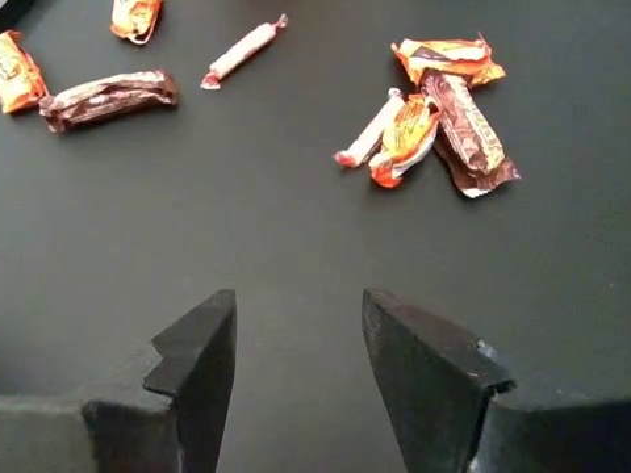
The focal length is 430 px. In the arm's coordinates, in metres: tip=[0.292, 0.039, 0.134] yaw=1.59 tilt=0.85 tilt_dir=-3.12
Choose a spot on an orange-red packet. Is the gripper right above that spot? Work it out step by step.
Orange-red packet: at (456, 57)
Where the gripper would land: (279, 398)
Error right in the picture ~ 0.132 m
Error up in the picture ~ 0.229 m
Picture right, in the arm's axes = (cos(yaw), sin(yaw)) = (cos(1.59), sin(1.59)) = (-0.019, 1.000)
Picture up, in the arm's axes = (-sin(yaw), cos(yaw)) = (-1.000, -0.019)
Move = error right * picture right + error up * picture up = 0.132 * (-0.019, 1.000) + 0.229 * (-1.000, -0.019) = (-0.232, 0.128) m
New position = tip + move = (0.292, 0.039) + (-0.232, 0.128) = (0.060, 0.167) m
Distance to move = sqrt((-0.232)**2 + 0.128**2) = 0.265 m
Lined up (within 0.02 m)? 0.265 >= 0.02, so no
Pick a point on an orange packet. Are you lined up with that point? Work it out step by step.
Orange packet: at (12, 70)
Where the gripper would land: (279, 398)
Error right in the picture ~ -0.201 m
Error up in the picture ~ 0.233 m
Picture right, in the arm's axes = (cos(yaw), sin(yaw)) = (cos(1.59), sin(1.59)) = (-0.019, 1.000)
Picture up, in the arm's axes = (-sin(yaw), cos(yaw)) = (-1.000, -0.019)
Move = error right * picture right + error up * picture up = -0.201 * (-0.019, 1.000) + 0.233 * (-1.000, -0.019) = (-0.229, -0.205) m
New position = tip + move = (0.292, 0.039) + (-0.229, -0.205) = (0.063, -0.166) m
Distance to move = sqrt((-0.229)**2 + (-0.205)**2) = 0.307 m
Lined up (within 0.02 m)? 0.307 >= 0.02, so no
